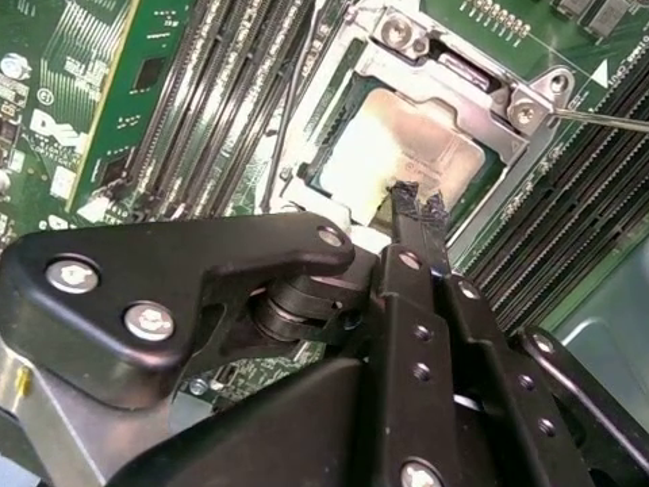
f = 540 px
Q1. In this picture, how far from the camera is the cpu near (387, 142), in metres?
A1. 0.168

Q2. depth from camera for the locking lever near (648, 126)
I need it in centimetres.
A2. 12.0

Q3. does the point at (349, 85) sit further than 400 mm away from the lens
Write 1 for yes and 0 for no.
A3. 0

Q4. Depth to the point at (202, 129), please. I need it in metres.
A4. 0.178

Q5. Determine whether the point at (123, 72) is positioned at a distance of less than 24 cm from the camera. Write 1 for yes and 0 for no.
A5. 1

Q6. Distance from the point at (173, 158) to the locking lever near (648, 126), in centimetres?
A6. 14.0

